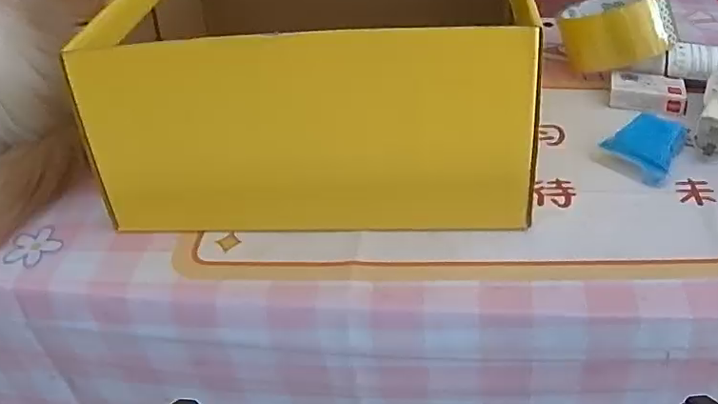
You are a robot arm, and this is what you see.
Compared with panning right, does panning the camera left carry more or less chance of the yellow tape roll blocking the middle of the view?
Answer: less
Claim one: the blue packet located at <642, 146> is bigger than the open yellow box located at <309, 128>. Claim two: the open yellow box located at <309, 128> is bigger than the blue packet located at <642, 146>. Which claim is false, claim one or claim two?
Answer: claim one
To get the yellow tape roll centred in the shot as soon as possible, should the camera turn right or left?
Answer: right
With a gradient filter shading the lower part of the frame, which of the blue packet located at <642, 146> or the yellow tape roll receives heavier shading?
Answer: the blue packet
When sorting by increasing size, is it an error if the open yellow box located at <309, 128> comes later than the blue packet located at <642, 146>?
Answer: no
